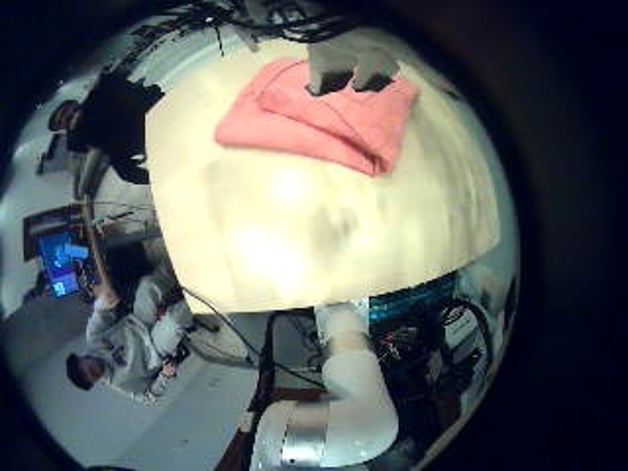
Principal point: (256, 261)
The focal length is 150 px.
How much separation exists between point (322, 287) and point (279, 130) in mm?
320

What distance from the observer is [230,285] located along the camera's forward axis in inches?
14.14

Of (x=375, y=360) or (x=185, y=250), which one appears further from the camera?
(x=185, y=250)

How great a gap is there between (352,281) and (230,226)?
11.01 inches

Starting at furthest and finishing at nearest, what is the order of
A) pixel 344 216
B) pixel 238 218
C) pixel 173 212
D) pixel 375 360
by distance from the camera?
1. pixel 173 212
2. pixel 238 218
3. pixel 344 216
4. pixel 375 360

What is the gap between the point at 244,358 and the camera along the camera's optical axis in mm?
1511

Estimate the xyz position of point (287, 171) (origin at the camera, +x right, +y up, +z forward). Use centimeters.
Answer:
(5.8, 16.7, 24.4)

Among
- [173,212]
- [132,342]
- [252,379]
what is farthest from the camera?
[252,379]

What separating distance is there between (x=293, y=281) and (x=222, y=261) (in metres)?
0.170

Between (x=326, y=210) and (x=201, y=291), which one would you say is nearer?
(x=326, y=210)

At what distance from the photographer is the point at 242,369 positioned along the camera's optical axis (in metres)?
1.460

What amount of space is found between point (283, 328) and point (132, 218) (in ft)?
7.135

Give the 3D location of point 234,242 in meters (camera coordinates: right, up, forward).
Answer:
(-0.049, 0.042, 0.321)

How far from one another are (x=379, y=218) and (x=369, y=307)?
8.75 inches

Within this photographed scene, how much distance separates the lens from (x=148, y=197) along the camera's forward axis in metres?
1.375

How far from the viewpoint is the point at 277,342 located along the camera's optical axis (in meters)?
0.668

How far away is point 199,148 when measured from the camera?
282mm

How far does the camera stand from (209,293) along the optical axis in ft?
1.290

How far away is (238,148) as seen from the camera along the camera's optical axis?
0.255 metres

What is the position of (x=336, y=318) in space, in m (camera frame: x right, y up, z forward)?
(0.159, -0.115, 0.257)

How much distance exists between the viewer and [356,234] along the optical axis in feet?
0.773

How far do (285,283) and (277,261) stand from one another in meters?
0.051

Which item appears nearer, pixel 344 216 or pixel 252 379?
pixel 344 216
